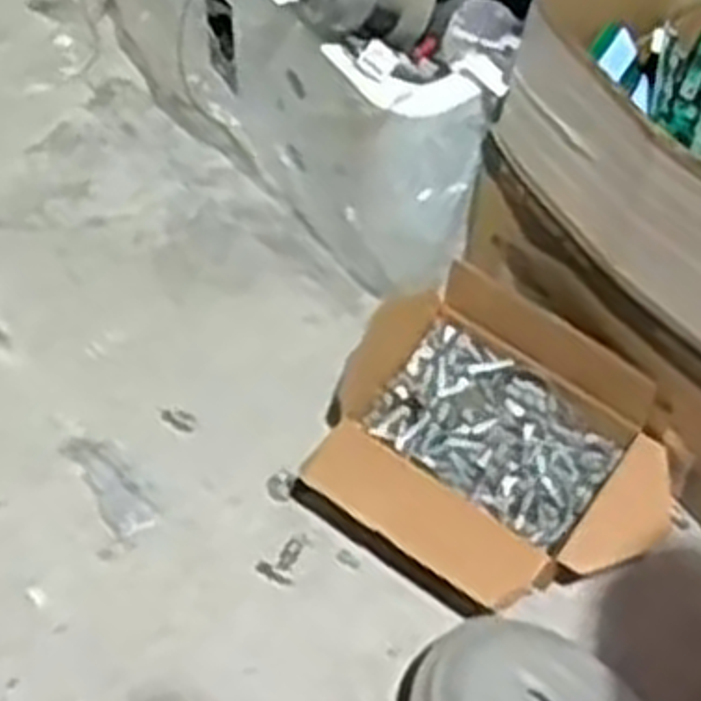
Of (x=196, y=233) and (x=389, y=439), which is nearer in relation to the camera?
(x=389, y=439)

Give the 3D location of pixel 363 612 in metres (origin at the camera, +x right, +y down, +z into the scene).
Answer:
(0.009, 0.161, 0.896)

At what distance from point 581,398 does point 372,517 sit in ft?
0.539

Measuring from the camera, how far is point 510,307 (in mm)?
916

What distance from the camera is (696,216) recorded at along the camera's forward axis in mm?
746

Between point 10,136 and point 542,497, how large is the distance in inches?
19.38

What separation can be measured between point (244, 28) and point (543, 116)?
253 millimetres

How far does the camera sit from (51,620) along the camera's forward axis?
887 millimetres

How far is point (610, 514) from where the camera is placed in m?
0.935

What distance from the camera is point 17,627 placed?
883 millimetres

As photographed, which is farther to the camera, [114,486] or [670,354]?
[114,486]

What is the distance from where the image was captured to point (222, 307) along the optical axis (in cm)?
101.6

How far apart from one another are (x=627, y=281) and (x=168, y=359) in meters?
0.334

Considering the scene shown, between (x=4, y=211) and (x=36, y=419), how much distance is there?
180mm

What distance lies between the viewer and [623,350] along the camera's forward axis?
884mm

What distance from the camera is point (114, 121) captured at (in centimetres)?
109.9

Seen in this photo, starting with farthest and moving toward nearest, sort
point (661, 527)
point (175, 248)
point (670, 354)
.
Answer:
point (175, 248) → point (661, 527) → point (670, 354)

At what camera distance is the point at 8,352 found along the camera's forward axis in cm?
98.6

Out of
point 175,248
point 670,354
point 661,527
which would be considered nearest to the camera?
point 670,354

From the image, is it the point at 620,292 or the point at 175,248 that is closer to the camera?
the point at 620,292

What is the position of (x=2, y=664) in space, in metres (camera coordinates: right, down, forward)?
(-0.206, 0.185, 0.871)

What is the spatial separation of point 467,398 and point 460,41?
23.4cm

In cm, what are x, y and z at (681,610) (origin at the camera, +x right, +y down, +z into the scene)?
(20.3, 15.8, 87.7)
